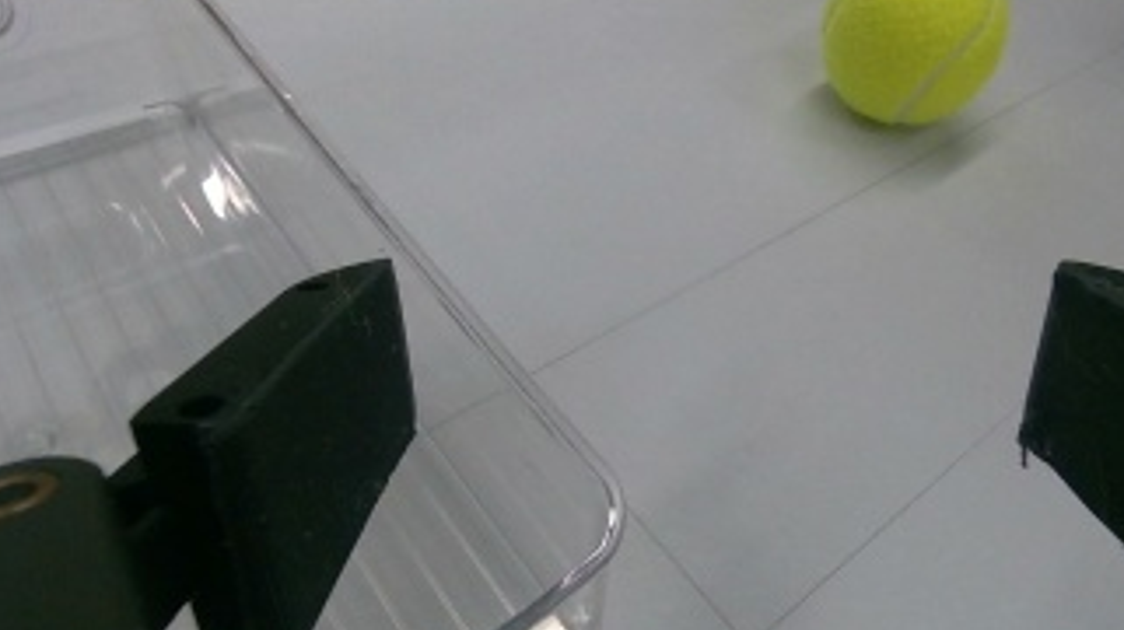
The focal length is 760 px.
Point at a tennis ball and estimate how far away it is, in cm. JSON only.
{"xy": [915, 5], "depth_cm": 25.5}
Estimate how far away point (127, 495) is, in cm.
6.8
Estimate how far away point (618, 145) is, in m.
0.28
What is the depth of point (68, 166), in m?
0.24
